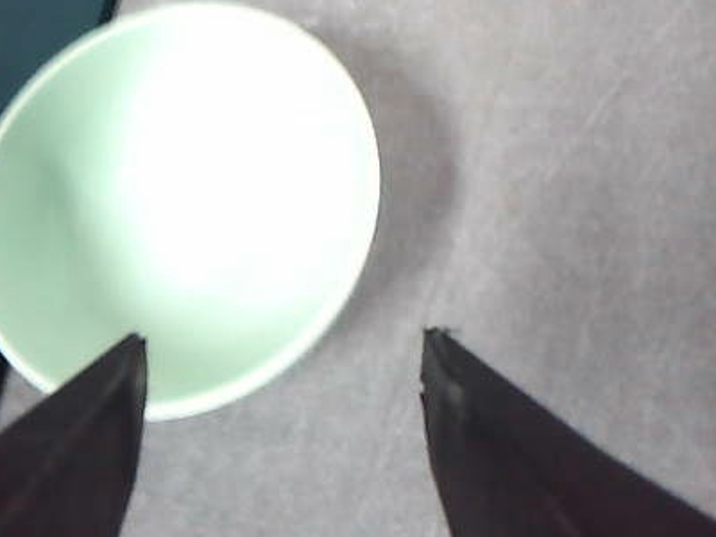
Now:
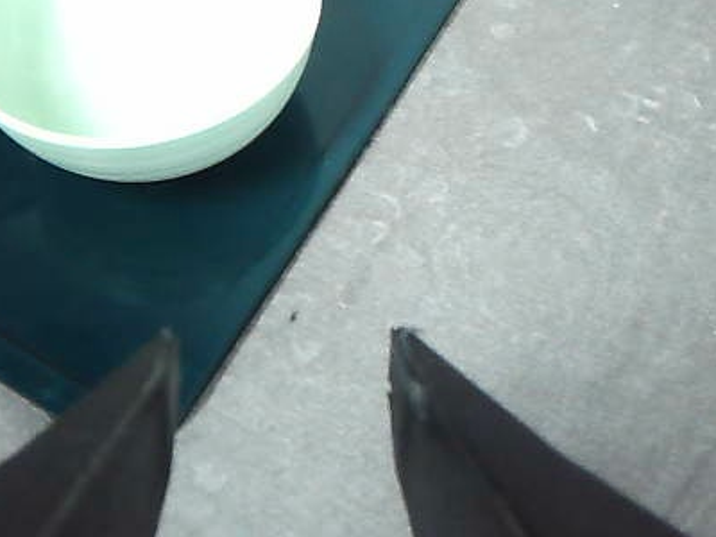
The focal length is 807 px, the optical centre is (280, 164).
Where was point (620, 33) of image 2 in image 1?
out of view
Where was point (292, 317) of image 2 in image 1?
hidden
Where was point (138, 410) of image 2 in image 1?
on the gripper
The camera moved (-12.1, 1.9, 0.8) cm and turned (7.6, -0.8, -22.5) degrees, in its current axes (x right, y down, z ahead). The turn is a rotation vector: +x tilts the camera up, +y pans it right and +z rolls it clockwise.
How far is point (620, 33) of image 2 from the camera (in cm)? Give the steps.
Same point in image 1: out of view, so can't triangulate
Estimated depth ≈ 35.4 cm
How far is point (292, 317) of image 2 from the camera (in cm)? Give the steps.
Same point in image 1: hidden, so can't triangulate
Estimated depth ≈ 28.5 cm
